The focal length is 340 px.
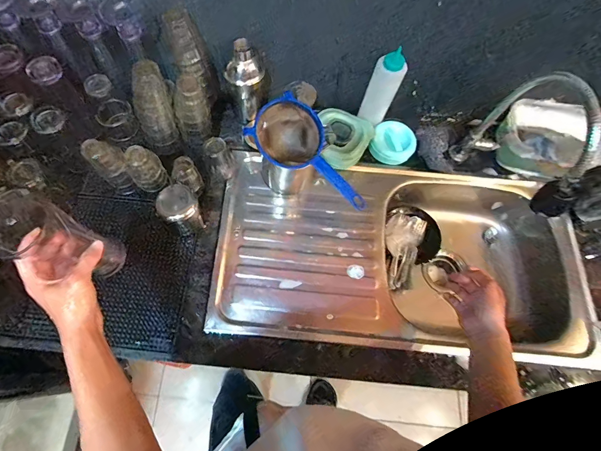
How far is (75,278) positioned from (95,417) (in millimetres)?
158

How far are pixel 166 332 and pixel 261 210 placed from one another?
0.311 m

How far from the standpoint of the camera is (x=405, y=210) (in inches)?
34.42

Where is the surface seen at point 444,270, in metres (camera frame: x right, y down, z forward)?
(0.354, 0.111, 0.896)

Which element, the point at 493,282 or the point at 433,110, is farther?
the point at 433,110

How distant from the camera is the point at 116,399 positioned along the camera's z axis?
38.4cm

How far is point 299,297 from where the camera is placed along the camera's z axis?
2.230 feet

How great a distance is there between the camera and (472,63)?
29.60 inches

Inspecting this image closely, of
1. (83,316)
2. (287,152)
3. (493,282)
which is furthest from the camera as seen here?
(287,152)

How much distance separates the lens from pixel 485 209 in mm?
894

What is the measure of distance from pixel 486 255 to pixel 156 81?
854 millimetres

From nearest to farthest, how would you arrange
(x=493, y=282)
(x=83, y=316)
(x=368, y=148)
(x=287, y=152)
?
1. (x=83, y=316)
2. (x=493, y=282)
3. (x=287, y=152)
4. (x=368, y=148)

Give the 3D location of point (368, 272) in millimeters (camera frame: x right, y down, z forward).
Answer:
(135, 94, 707)

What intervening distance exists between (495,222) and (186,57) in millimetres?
808

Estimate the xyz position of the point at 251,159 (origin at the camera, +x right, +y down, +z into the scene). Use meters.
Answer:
(-0.112, -0.148, 0.765)

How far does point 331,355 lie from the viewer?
650 mm

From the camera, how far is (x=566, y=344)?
27.89 inches

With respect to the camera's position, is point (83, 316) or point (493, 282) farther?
point (493, 282)

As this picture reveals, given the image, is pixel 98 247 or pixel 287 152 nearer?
pixel 98 247

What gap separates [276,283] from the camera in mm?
684

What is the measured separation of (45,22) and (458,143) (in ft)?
2.974

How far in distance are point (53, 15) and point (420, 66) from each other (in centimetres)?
75.6

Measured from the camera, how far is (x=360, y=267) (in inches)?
27.86
